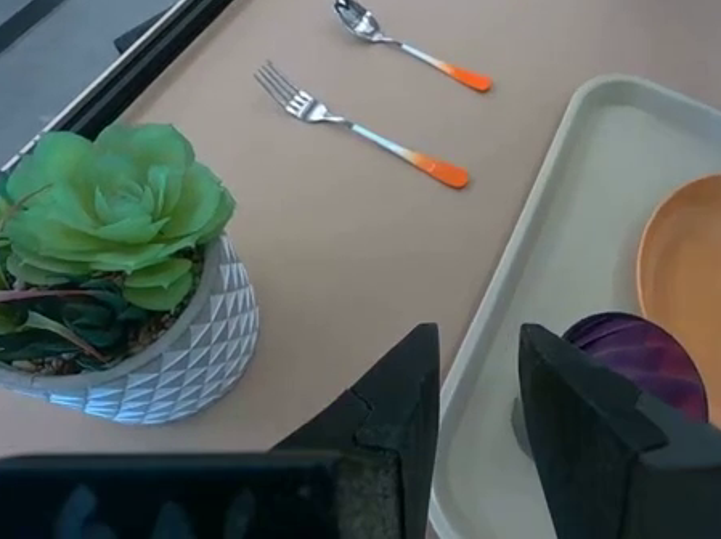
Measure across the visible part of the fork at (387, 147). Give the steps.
Physical size ~ 21.9 cm
Edge pixels: (254, 74), (461, 188)
Apparent size = sqrt((461 - 254)**2 + (188 - 74)**2) = 236 px
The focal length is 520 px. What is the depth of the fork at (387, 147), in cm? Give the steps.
Distance from the camera = focal length * physical size / apparent size = 520 * 21.9 / 236 = 48.3 cm
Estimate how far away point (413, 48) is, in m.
0.511
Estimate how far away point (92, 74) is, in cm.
156.1
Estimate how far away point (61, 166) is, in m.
0.232
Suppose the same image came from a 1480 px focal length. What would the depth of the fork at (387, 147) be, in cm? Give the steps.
Distance from the camera = focal length * physical size / apparent size = 1480 * 21.9 / 236 = 137.3 cm
